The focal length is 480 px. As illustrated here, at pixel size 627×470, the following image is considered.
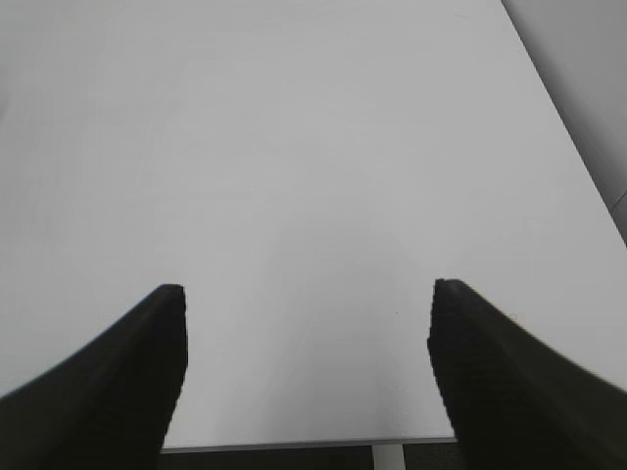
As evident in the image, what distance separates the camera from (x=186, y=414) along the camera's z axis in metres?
0.318

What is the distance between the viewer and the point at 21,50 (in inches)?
21.29

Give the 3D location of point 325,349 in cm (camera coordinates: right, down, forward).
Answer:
(0.7, 9.5, 34.7)

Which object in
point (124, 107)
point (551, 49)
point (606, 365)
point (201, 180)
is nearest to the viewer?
point (606, 365)

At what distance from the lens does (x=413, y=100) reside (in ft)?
1.682

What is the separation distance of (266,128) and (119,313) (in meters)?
0.223

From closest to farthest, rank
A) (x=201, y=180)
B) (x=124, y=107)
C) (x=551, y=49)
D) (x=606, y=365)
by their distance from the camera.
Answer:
1. (x=606, y=365)
2. (x=201, y=180)
3. (x=124, y=107)
4. (x=551, y=49)

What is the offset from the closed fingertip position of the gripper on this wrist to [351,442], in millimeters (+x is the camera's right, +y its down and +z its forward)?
(24, 120, 191)

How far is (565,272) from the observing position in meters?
0.391

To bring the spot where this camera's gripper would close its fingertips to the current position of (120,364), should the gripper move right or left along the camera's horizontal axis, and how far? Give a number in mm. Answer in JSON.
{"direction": "left", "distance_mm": 32}

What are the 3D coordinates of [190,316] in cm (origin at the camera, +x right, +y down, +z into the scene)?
(-9.3, 7.4, 35.8)

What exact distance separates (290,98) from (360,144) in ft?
0.316

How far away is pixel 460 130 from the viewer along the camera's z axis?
1.598 ft

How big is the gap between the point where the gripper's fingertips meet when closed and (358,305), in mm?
253

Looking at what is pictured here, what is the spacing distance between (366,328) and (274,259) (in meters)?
0.092

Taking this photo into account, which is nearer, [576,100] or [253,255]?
[253,255]

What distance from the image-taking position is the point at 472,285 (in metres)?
0.381

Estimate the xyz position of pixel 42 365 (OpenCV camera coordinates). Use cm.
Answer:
(-18.8, 10.2, 33.4)

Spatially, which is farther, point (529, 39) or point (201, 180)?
point (529, 39)

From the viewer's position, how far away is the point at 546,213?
42.6 cm

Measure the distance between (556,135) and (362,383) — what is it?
32.6 cm

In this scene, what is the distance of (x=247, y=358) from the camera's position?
34.1cm

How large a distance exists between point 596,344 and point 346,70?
1.177ft

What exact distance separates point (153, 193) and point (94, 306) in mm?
112

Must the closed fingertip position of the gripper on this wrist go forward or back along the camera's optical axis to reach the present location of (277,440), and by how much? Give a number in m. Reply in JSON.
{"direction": "forward", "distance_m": 0.189}

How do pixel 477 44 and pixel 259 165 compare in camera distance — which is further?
pixel 477 44

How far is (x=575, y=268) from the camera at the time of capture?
394 mm
